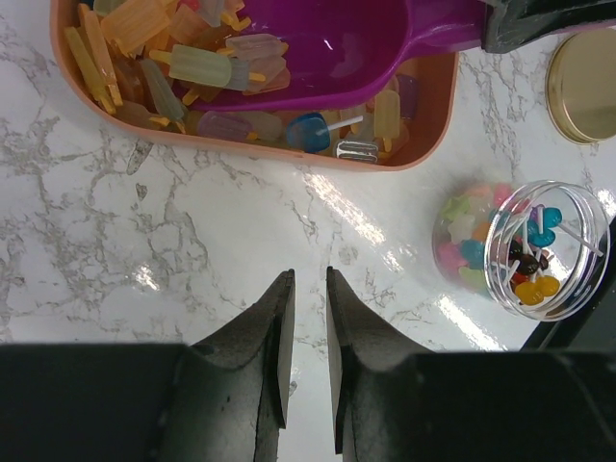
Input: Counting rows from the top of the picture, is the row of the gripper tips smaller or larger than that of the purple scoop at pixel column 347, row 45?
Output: The row number is larger for the gripper tips.
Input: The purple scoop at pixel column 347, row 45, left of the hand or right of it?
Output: The purple scoop at pixel column 347, row 45? right.
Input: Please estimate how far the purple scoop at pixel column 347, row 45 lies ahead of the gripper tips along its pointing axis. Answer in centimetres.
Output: Still 10.5 cm.
